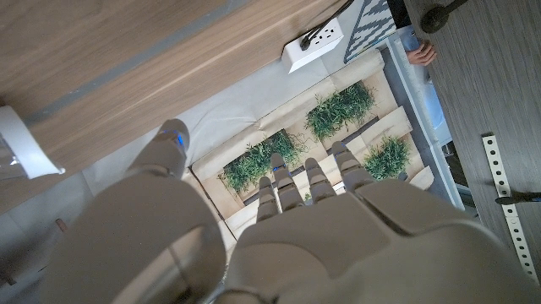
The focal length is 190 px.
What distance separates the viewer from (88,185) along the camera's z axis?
0.499 meters

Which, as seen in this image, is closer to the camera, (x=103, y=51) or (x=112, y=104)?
(x=103, y=51)

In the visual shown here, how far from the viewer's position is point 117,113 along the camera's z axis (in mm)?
322

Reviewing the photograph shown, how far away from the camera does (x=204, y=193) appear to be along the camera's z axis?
542 mm

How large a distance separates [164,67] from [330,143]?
0.433 meters

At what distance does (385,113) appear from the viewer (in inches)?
23.16

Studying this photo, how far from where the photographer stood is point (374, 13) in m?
0.540

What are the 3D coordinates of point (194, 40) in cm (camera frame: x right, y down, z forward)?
(-9.8, -14.5, 25.2)

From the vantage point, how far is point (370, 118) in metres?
0.575

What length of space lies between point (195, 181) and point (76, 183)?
305mm

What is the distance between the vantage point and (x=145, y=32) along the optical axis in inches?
7.85

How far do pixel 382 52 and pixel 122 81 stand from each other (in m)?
0.658

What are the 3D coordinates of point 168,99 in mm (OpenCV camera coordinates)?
(-199, -109, 377)

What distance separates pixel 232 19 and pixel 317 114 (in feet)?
1.118

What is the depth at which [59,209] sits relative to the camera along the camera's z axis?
0.510m

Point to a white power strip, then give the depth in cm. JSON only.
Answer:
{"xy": [317, 42], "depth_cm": 43.1}

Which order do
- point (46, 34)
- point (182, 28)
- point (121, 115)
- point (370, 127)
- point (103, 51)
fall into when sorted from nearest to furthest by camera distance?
point (46, 34) < point (103, 51) < point (182, 28) < point (121, 115) < point (370, 127)

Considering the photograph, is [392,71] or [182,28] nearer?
[182,28]
